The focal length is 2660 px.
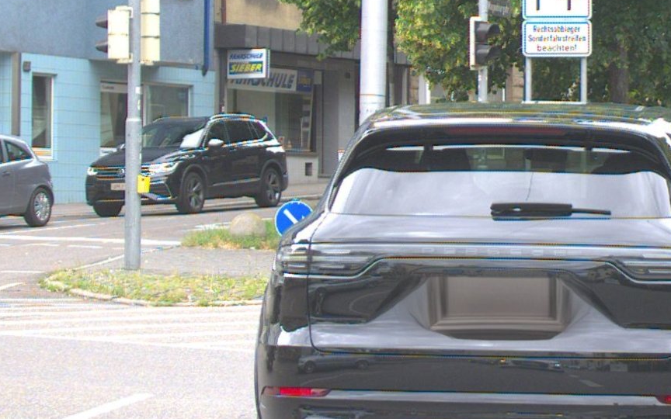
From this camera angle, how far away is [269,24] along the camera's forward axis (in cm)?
5599

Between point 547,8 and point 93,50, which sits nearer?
point 547,8

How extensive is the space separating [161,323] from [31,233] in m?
15.9

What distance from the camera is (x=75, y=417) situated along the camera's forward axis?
1469 cm

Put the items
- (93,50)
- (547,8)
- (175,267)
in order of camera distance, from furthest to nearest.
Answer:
(93,50) → (547,8) → (175,267)

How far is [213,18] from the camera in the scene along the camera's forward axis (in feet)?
171

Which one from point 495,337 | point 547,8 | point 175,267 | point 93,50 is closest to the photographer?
point 495,337

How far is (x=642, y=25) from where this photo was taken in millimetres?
35629

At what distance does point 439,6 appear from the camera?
115 feet

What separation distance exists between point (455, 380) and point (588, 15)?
81.6 ft

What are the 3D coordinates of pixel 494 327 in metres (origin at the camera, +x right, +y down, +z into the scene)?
(0.56, 0.42, 9.46)

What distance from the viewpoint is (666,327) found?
30.8 ft

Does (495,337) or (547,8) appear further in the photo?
(547,8)

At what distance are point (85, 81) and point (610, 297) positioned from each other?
41105 millimetres

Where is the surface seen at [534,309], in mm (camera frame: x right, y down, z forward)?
(701, 350, 9351)

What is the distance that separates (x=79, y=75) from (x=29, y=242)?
13.4 meters

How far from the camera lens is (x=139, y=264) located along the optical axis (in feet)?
104

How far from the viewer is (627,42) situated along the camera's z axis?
1400 inches

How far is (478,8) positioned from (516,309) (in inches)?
1015

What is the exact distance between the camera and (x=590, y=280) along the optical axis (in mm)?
9314

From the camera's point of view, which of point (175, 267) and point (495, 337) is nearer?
point (495, 337)

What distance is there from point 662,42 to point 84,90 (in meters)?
16.2

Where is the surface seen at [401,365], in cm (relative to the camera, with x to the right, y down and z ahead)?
(23, 55, 941)
